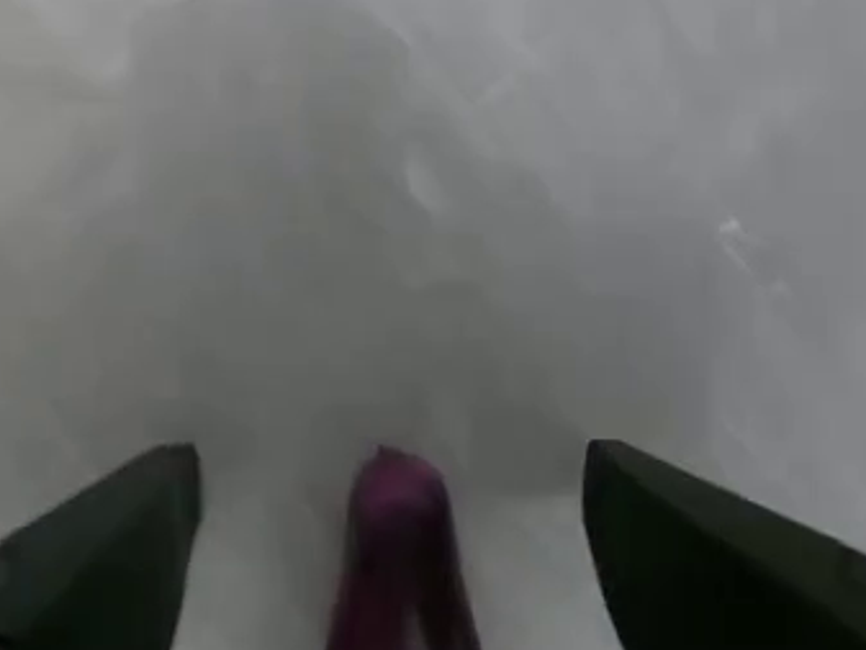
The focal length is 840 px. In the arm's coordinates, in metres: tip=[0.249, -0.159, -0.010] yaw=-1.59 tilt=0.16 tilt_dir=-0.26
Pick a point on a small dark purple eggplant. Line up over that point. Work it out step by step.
Small dark purple eggplant: pixel (402, 620)
Spot straight below the gripper: (392, 472)
Error right in the picture ≈ 0.000 m
Error up in the picture ≈ -0.016 m
Picture right, in the arm's axes = (cos(yaw), sin(yaw)) = (cos(-1.59), sin(-1.59)) = (-0.019, -1.000)
Picture up, in the arm's axes = (-sin(yaw), cos(yaw)) = (1.000, -0.019)
Move = error right × picture right + error up × picture up = 0.000 × (-0.019, -1.000) + (-0.016) × (1.000, -0.019) = (-0.016, 0.000) m
New position = tip + move = (0.249, -0.159) + (-0.016, 0.000) = (0.233, -0.159) m
Length of the move = √((-0.016)² + 0.000²) = 0.016 m
Lined up before moving (within 0.02 m)? 0.016 < 0.02, so yes
